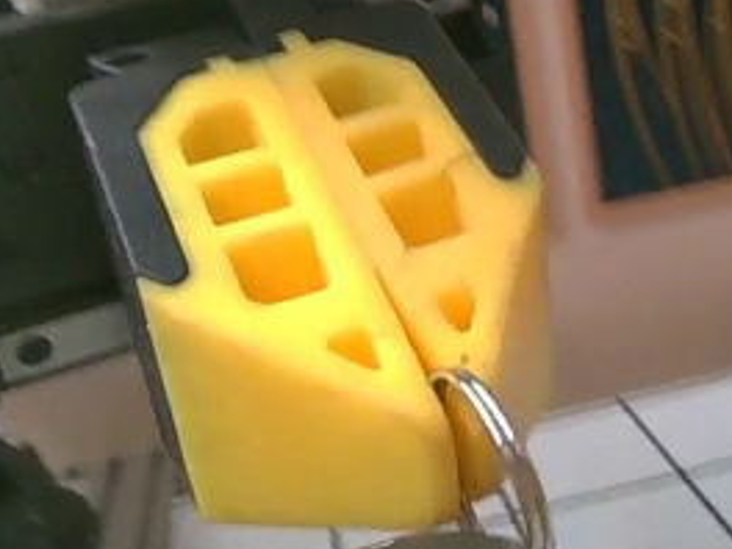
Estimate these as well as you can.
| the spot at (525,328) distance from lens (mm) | 128 |
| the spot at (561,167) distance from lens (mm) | 759 |
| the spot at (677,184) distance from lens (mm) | 769 |
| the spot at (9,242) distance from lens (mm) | 168 |
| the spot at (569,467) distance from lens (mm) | 659 |
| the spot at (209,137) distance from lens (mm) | 141 |
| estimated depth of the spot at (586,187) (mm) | 764 |
